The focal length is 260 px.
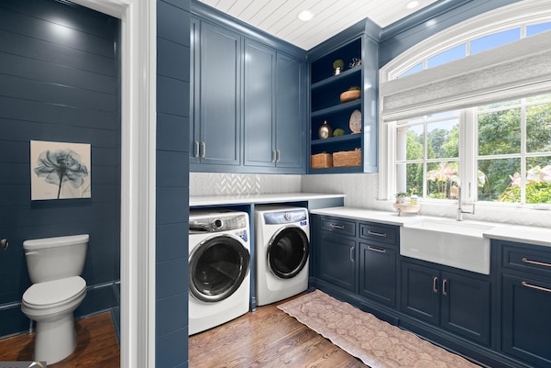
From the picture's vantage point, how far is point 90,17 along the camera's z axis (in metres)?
2.32

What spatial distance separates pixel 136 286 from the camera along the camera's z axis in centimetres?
131

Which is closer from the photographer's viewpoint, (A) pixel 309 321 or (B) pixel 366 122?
(A) pixel 309 321

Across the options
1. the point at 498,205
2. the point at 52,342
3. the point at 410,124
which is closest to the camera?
the point at 52,342

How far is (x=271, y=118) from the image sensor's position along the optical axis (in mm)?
3088

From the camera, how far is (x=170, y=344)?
1.43 metres

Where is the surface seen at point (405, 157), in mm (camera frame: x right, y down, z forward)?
(1422, -290, 2835)

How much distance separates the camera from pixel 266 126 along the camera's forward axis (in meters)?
3.04

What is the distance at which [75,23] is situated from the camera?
226cm

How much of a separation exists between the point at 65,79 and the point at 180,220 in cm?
179

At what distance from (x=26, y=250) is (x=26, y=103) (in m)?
1.12

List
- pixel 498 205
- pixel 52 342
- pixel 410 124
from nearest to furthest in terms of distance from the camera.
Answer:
1. pixel 52 342
2. pixel 498 205
3. pixel 410 124

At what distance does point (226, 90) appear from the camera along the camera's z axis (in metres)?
2.72

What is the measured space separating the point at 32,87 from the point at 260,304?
2612 mm

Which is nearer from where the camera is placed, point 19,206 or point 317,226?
point 19,206

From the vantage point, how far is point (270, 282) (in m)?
2.53

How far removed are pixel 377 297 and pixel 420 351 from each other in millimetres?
526

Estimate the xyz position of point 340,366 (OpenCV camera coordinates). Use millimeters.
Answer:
(428, 1193, 1707)

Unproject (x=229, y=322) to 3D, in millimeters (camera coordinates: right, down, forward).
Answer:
(-389, 1183, 2256)

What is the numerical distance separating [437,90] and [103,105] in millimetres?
3008

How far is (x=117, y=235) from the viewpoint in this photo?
2.29m

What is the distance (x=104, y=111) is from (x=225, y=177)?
1.31m

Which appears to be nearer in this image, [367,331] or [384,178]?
[367,331]
